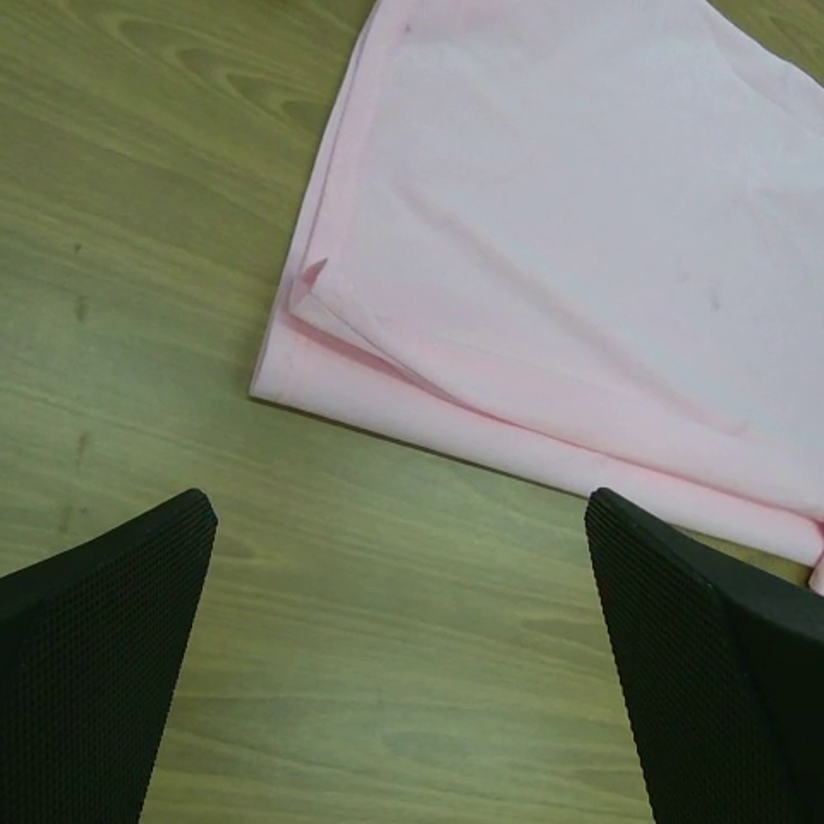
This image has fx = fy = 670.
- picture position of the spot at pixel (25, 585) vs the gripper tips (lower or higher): lower
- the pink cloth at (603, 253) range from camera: 402 millimeters
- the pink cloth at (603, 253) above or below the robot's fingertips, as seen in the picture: above
